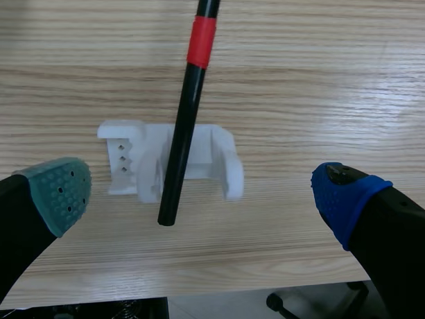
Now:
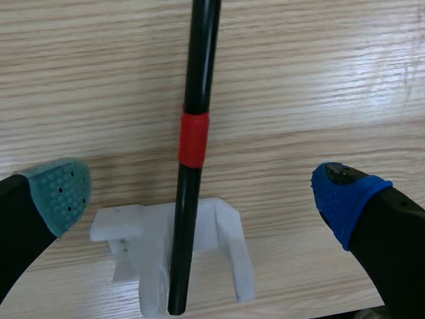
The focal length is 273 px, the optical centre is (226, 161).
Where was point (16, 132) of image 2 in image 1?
[49, 32]
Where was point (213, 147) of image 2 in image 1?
[214, 73]
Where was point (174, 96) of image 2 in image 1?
[188, 18]
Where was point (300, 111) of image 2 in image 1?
[292, 50]
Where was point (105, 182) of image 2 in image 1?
[116, 94]
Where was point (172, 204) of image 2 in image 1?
[173, 123]
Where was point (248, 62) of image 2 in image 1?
out of view
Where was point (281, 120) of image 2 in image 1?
[275, 55]
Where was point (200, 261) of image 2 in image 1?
[191, 196]
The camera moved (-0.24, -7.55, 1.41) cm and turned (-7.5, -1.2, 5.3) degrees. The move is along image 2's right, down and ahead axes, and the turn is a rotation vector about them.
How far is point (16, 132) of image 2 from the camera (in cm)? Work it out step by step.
Match in image 1: (49, 32)
Lens distortion: small
With the camera's turn undone = (49, 32) rotated by (7.5, 1.2, -5.3) degrees = (32, 6)
Parallax in y = 6 - 132 = -126 px
Pixels from centre = 6 - 161 = -155 px
Depth = (focal length · move down - pixels from centre · move ahead) / parallax = (273 · (-7.55) - (-155) · 1.41) / (-126) = (-2061.15 - (-218.55)) / (-126) = -1842.6 / (-126) = 14.6 cm
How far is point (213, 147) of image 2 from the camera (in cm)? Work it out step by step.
Match in image 1: (214, 73)
Lens distortion: small
With the camera's turn undone = (214, 73) rotated by (7.5, 1.2, -5.3) degrees = (209, 33)
Parallax in y = 33 - 147 = -114 px
Pixels from centre = 33 - 161 = -128 px
Depth = (focal length · move down - pixels from centre · move ahead) / parallax = (273 · (-7.55) - (-128) · 1.41) / (-114) = (-2061.15 - (-180.48)) / (-114) = -1880.67 / (-114) = 16.5 cm
